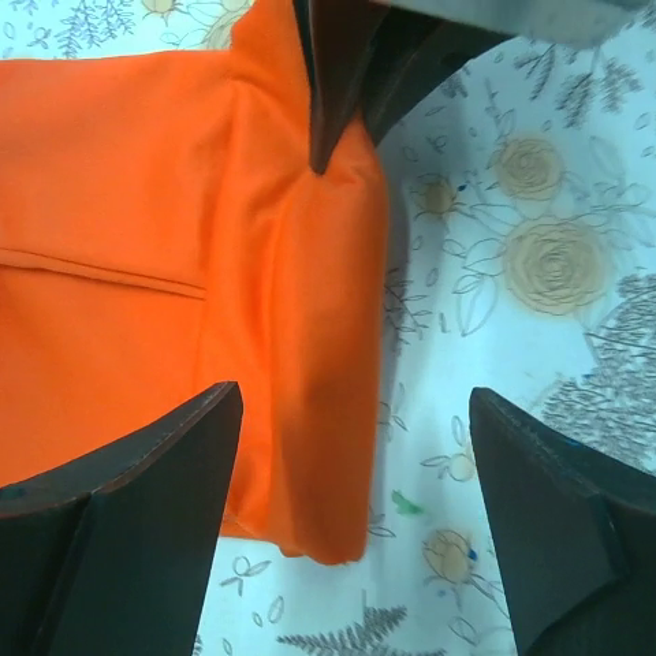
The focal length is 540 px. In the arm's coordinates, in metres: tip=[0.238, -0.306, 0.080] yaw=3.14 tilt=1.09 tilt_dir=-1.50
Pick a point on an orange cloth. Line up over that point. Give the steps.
Orange cloth: pixel (142, 246)
Spot straight below the gripper: (370, 407)
Gap right in the picture ≈ -0.096 m
Gap up in the picture ≈ 0.068 m
Picture right, in the arm's axes = (cos(yaw), sin(yaw)) = (cos(3.14), sin(3.14)) = (-1.000, 0.002)
Picture up, in the arm's axes = (-sin(yaw), cos(yaw)) = (-0.002, -1.000)
Move = gap right · picture right + gap up · picture up = -0.096 · (-1.000, 0.002) + 0.068 · (-0.002, -1.000) = (0.096, -0.068) m
Goal = tip + move = (0.238, -0.306) + (0.096, -0.068) = (0.334, -0.374) m
Distance to move = √(0.096² + (-0.068)²) = 0.118 m
Lined up before the move (within 0.02 m)? 0.118 ≥ 0.02, so no
